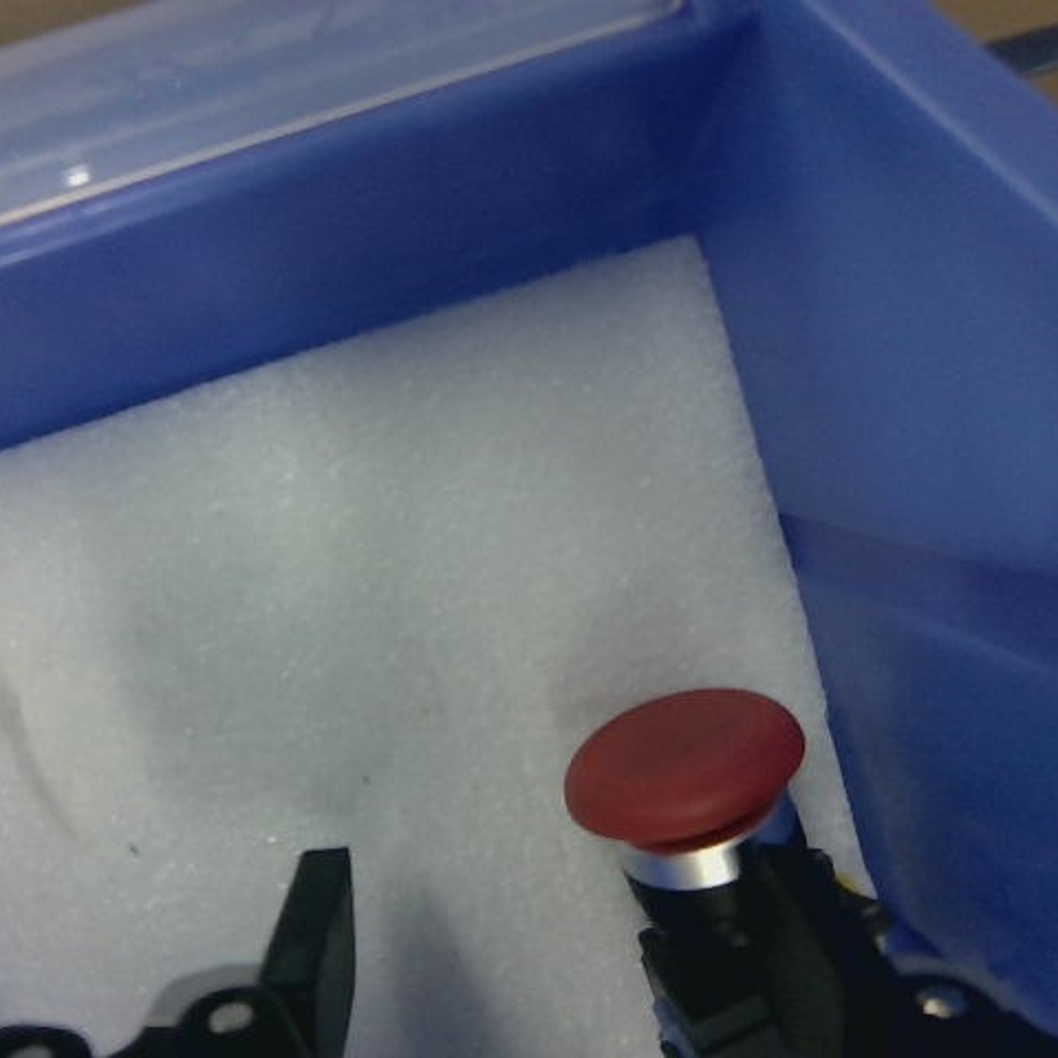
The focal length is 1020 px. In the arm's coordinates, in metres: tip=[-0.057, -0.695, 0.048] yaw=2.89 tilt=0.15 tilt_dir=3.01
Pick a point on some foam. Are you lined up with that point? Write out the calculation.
Foam: pixel (325, 596)
Going straight down, the gripper lands at: (522, 842)
Error right in the image ≈ -0.033 m
Error up in the image ≈ 0.046 m
Image right, in the arm's axes = (cos(yaw), sin(yaw)) = (cos(2.89), sin(2.89)) = (-0.969, 0.249)
Image up, in the arm's axes = (-sin(yaw), cos(yaw)) = (-0.249, -0.969)
Move = error right × image right + error up × image up = -0.033 × (-0.969, 0.249) + 0.046 × (-0.249, -0.969) = (0.021, -0.053) m
Target = tip + move = (-0.057, -0.695) + (0.021, -0.053) = (-0.036, -0.748) m
Distance to move = √(0.021² + (-0.053)²) = 0.057 m
Lined up (within 0.02 m)? 0.057 ≥ 0.02, so no
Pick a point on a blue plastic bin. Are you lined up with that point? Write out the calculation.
Blue plastic bin: pixel (942, 265)
Going straight down, the gripper lands at: (522, 842)
Error right in the image ≈ 0.037 m
Error up in the image ≈ 0.090 m
Image right, in the arm's axes = (cos(yaw), sin(yaw)) = (cos(2.89), sin(2.89)) = (-0.969, 0.249)
Image up, in the arm's axes = (-sin(yaw), cos(yaw)) = (-0.249, -0.969)
Move = error right × image right + error up × image up = 0.037 × (-0.969, 0.249) + 0.090 × (-0.249, -0.969) = (-0.058, -0.078) m
Target = tip + move = (-0.057, -0.695) + (-0.058, -0.078) = (-0.115, -0.773) m
Distance to move = √((-0.058)² + (-0.078)²) = 0.097 m
Lined up (within 0.02 m)? 0.097 ≥ 0.02, so no
